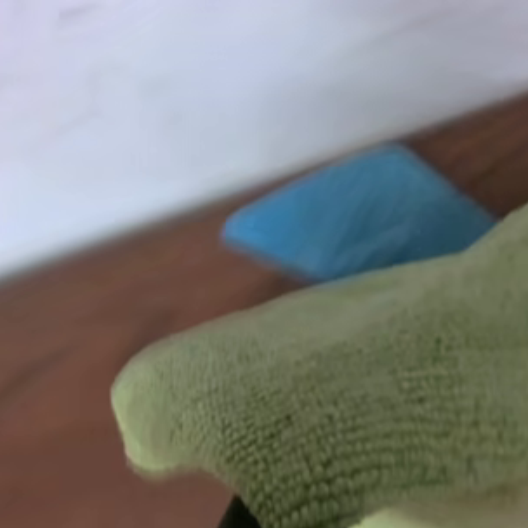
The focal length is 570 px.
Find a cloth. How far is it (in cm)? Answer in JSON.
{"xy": [372, 214], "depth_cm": 29.9}
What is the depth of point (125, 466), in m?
0.319
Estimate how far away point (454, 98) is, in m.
0.351
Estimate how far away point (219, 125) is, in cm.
33.5
